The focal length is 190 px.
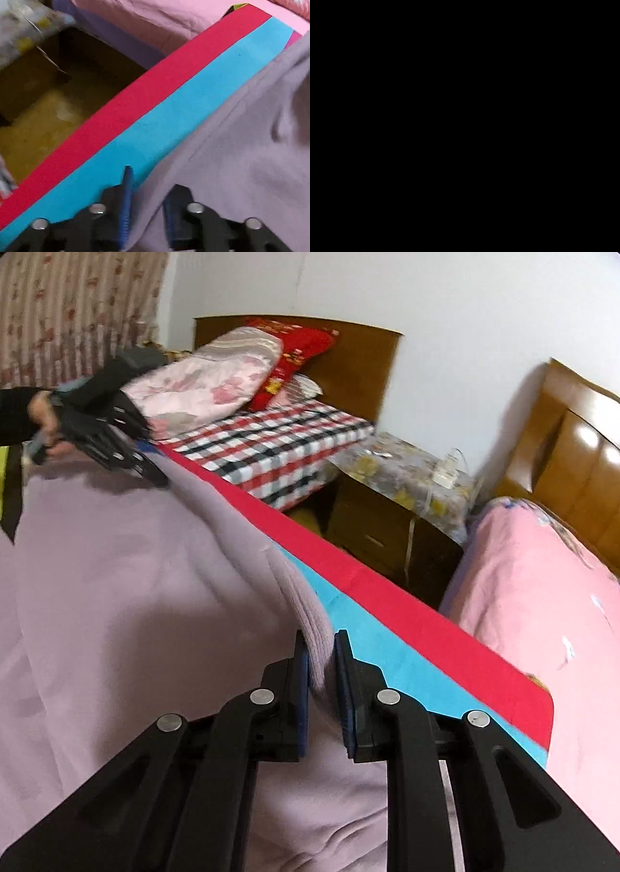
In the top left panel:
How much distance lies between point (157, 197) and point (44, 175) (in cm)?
10.8

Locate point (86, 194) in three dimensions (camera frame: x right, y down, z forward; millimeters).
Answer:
(-53, 54, 138)

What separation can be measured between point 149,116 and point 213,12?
484 millimetres

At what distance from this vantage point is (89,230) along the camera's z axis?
6.2cm

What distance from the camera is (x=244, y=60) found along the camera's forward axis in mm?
233

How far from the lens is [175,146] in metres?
0.164

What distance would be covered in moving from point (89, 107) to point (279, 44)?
2.569 ft

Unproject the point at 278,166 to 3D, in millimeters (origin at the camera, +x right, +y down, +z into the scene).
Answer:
(122, 40, 158)

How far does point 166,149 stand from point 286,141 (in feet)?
0.442

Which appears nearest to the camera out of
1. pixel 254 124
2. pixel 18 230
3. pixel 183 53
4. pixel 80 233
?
pixel 80 233

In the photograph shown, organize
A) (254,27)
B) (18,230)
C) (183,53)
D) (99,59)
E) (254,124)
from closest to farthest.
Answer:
(18,230) < (254,124) < (183,53) < (254,27) < (99,59)

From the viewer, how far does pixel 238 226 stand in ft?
0.229

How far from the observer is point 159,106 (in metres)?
0.184

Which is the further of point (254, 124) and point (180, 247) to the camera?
point (254, 124)

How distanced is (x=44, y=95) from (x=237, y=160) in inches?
38.05

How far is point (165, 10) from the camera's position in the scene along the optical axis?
1.609 feet

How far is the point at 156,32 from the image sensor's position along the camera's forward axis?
515 millimetres

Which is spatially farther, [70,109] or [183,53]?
[70,109]

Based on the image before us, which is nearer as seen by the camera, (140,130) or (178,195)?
(178,195)

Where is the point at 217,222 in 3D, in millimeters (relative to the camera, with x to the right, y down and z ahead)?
(26, 39, 69)

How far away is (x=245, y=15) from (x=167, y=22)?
0.783 feet

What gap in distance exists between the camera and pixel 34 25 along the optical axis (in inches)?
23.29

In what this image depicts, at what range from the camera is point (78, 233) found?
6.0cm
